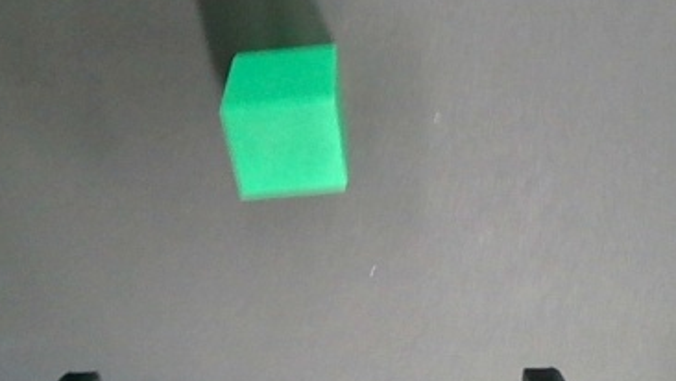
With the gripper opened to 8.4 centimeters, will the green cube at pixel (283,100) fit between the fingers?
yes
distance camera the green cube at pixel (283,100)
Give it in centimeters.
21.7 centimeters
